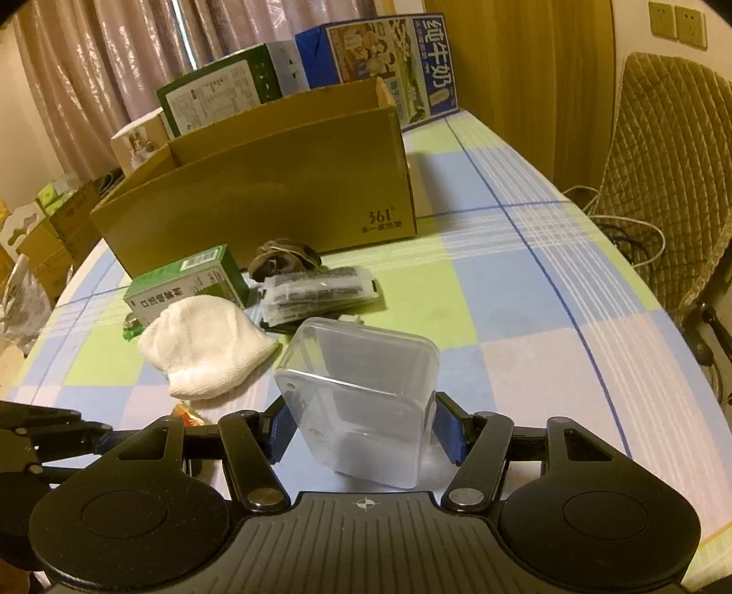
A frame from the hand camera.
**Between the surface at (x=495, y=241) and the bench near (x=526, y=283), how far is it?
[1] 1.1 inches
[2] 2.5 inches**
2

**Any idea how far the surface at (x=250, y=232) is from the surface at (x=563, y=395)?
[1] 11.6 inches
[2] 5.5 inches**
1

**From this vantage point, how far off is the bench near (x=526, y=283)?
[1] 14.1 inches
[2] 20.0 inches
[3] 7.0 inches
[4] 9.9 inches**
4

**distance camera the surface at (x=563, y=395)
[1] 7.1 inches
[2] 29.8 inches
[3] 3.5 inches
[4] 14.5 inches**
1

**camera to the surface at (x=250, y=232) distance pls
[1] 8.0 inches
[2] 12.1 inches**
2

**Please give distance of the surface at (x=402, y=465) from the surface at (x=502, y=41).
[1] 18.5 inches
[2] 97.1 inches
[3] 32.1 inches
[4] 55.8 inches**
3

